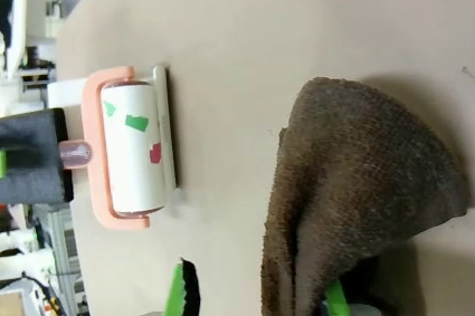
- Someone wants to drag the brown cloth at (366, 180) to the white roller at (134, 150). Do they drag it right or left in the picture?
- Left.
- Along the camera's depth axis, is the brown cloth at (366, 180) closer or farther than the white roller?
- Closer.
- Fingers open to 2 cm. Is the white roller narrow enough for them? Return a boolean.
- False
